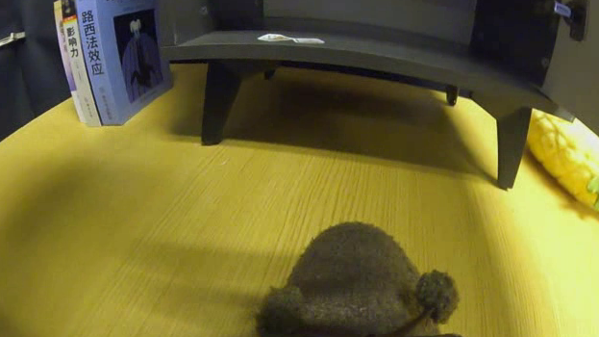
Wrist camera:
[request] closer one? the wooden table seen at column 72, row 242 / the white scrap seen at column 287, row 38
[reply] the wooden table
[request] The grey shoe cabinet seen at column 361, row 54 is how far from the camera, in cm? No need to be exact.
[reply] 22 centimeters
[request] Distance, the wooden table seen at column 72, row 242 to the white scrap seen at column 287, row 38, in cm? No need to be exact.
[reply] 27 centimeters
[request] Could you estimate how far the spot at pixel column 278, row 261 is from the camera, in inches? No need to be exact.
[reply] 8 inches
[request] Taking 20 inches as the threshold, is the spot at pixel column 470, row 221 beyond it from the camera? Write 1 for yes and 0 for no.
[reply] 0
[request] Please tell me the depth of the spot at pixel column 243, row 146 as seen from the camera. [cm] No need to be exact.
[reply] 32 centimeters
